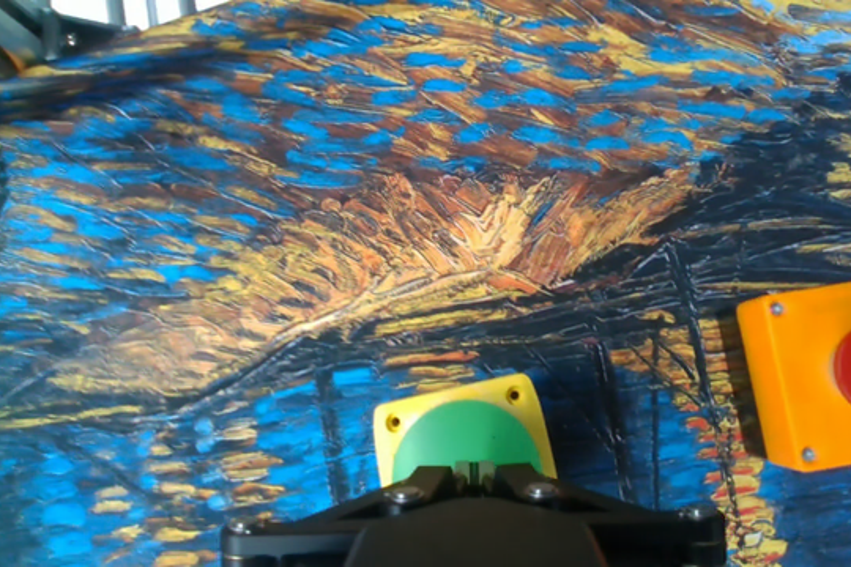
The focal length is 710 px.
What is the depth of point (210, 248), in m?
0.381
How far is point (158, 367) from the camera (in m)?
0.372
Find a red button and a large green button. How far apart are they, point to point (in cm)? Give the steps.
Red button: at (850, 375), depth: about 29.0 cm
Large green button: at (456, 438), depth: about 27.8 cm
Offset in the image plane: about 16.1 cm
Depth offset = 29.0 - 27.8 = 1.2 cm
Distance = sqrt(offset in the image plane^2 + depth offset^2) = sqrt(16.1^2 + 1.2^2) = 16.1 cm
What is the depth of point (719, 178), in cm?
39.0
